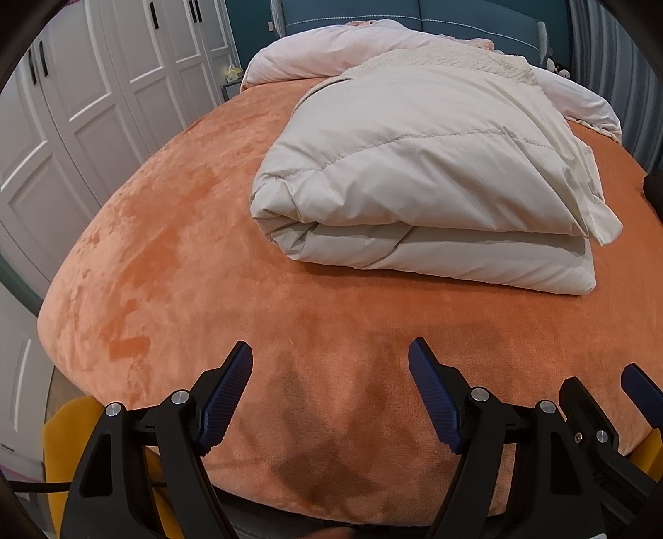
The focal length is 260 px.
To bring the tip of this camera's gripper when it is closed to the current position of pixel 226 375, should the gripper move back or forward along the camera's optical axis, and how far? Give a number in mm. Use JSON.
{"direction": "back", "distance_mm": 46}

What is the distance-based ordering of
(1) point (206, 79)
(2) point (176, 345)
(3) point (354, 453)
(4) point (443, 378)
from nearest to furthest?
1. (4) point (443, 378)
2. (3) point (354, 453)
3. (2) point (176, 345)
4. (1) point (206, 79)

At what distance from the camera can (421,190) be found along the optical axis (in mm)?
107

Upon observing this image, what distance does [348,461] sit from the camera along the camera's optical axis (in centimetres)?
10.7

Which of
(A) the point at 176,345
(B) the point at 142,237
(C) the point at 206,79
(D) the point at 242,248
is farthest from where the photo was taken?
(C) the point at 206,79

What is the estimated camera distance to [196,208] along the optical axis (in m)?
0.262

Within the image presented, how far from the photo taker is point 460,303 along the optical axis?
0.508 ft

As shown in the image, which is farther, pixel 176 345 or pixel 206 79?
pixel 206 79

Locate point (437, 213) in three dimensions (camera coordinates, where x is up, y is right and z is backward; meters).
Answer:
(0.030, 0.049, -0.113)

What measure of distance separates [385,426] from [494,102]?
191mm

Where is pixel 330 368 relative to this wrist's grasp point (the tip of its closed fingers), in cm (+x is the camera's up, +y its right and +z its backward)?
(-1.7, -0.2, -1.0)

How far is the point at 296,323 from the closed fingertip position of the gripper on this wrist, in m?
0.038

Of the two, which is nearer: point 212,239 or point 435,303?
point 435,303

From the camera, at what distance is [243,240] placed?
0.214 m

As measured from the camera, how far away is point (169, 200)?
0.288m

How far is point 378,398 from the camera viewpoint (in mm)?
127

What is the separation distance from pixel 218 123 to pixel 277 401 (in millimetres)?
630

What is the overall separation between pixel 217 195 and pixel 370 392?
0.267 meters

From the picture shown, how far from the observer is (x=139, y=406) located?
12.7cm

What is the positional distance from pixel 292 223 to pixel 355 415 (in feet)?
0.363

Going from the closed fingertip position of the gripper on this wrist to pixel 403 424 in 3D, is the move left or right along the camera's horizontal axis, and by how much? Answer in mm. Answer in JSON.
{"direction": "right", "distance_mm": 37}

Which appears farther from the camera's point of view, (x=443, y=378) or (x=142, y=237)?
(x=142, y=237)

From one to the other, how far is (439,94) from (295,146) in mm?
87

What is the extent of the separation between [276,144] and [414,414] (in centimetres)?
17.2

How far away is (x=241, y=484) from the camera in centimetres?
10.0

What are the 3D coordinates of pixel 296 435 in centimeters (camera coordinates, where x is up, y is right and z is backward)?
(-8.5, -2.0, -11.8)

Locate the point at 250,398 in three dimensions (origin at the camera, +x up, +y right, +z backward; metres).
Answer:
(-0.071, -0.048, -0.132)
